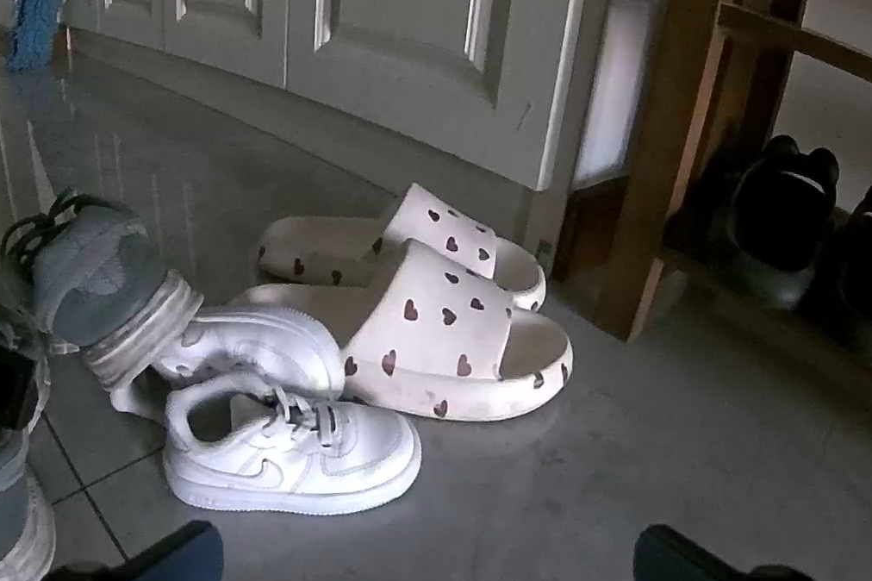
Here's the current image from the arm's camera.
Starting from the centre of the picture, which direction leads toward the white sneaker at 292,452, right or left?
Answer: left
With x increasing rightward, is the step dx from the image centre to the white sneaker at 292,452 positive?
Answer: no
